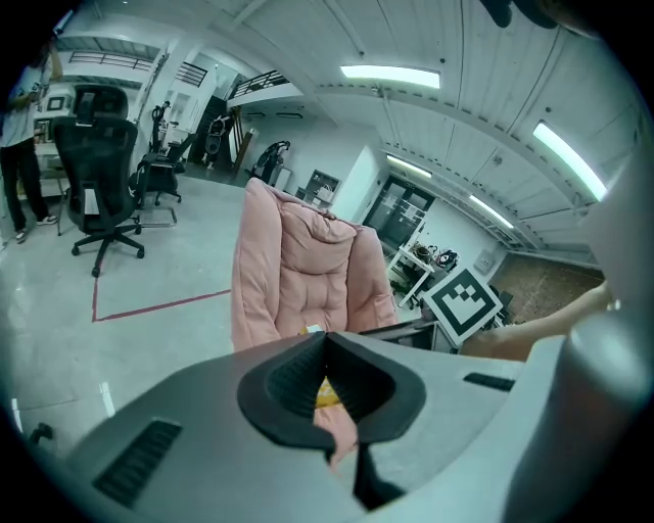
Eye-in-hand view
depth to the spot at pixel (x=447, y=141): 77in
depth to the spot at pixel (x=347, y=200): 155in
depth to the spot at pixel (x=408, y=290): 103in
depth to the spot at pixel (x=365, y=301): 26in
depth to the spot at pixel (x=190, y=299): 33in
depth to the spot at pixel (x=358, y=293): 26in
